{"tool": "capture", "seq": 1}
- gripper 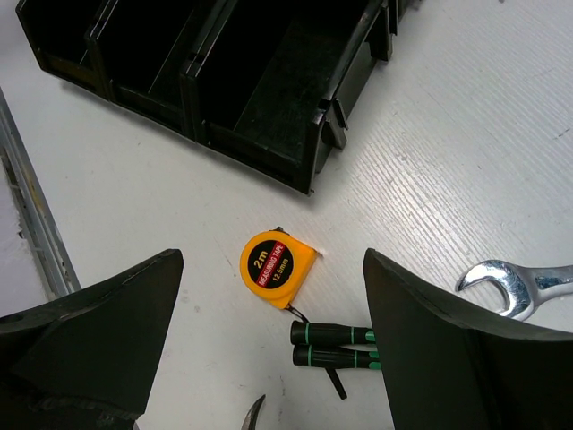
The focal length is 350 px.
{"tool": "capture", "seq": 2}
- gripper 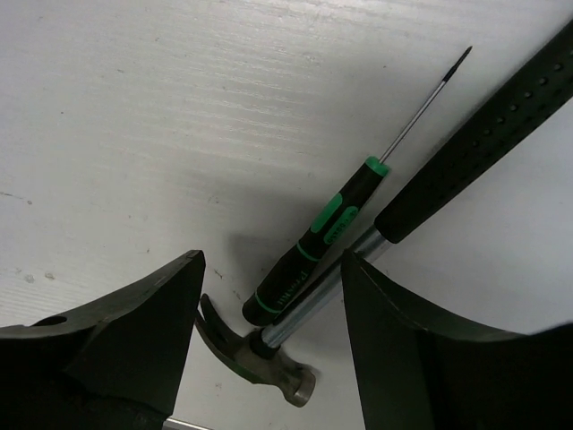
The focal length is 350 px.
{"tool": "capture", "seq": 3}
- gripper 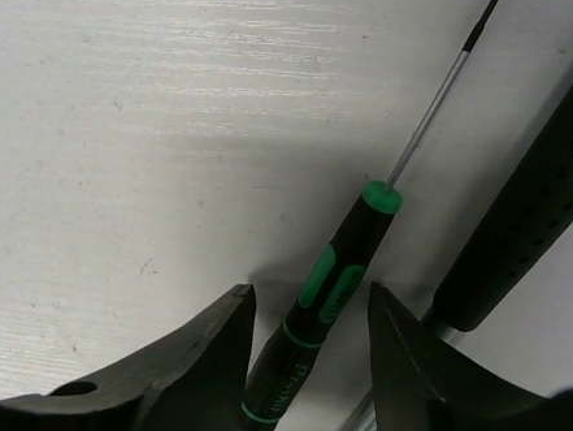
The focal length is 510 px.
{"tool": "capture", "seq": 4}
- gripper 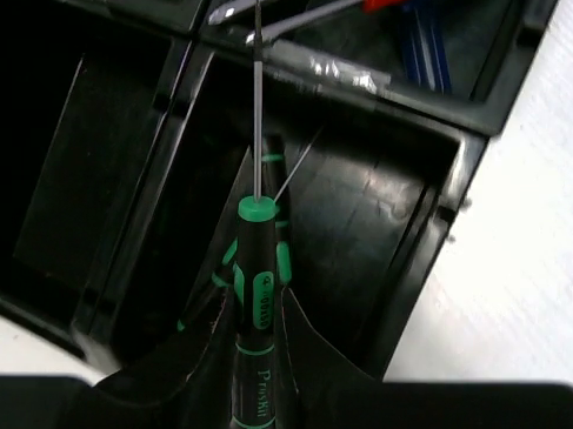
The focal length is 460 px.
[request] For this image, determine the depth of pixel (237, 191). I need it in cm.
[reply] About 26.3 centimeters
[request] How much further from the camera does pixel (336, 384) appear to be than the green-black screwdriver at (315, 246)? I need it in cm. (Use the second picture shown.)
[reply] About 5.6 centimeters
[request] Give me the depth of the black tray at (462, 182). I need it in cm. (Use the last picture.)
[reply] About 16.7 centimeters
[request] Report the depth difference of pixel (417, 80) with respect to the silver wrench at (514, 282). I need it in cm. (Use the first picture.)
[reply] About 5.3 centimeters
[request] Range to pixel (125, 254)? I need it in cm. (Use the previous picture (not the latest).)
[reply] About 15.5 centimeters
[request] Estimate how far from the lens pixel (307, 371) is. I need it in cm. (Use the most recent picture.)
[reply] About 8.0 centimeters
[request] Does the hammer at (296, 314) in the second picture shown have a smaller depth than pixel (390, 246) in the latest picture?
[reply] Yes
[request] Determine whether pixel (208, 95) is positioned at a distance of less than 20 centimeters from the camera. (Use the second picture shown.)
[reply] Yes
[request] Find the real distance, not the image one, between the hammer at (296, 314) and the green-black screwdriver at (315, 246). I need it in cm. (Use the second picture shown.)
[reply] About 4.1 centimeters
